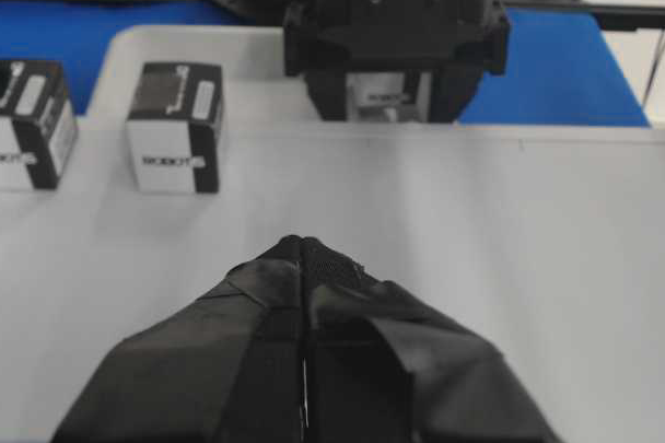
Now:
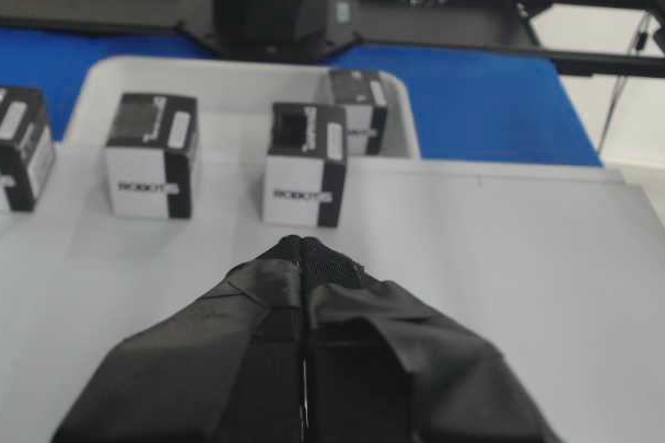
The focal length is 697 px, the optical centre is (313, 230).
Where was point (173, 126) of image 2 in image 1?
[197, 96]
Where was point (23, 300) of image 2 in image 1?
[48, 281]
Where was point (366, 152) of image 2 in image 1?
[400, 118]
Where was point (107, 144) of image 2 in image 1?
[129, 118]
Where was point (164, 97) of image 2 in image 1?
[187, 66]
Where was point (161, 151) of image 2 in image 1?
[185, 123]
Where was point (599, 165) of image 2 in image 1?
[648, 126]
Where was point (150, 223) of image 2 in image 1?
[176, 198]
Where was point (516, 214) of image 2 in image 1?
[562, 180]
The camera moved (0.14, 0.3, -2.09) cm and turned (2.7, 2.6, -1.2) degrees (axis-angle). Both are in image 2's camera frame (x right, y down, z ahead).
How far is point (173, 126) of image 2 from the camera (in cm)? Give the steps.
Same point in image 1: (197, 96)
Lens distortion: small
With the camera's turn undone = (197, 96) rotated by (-2.7, -2.6, 1.2) degrees = (168, 126)
Disparity in x = 168 - 173 = -5 px, too small to triangulate
Estimated depth ≈ 42.0 cm
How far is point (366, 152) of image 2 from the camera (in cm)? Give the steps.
Same point in image 1: (400, 118)
Lens distortion: small
With the camera's turn undone = (400, 118) rotated by (-2.7, -2.6, 1.2) degrees = (370, 153)
Disparity in x = 370 - 366 = 4 px, too small to triangulate
Estimated depth ≈ 62.8 cm
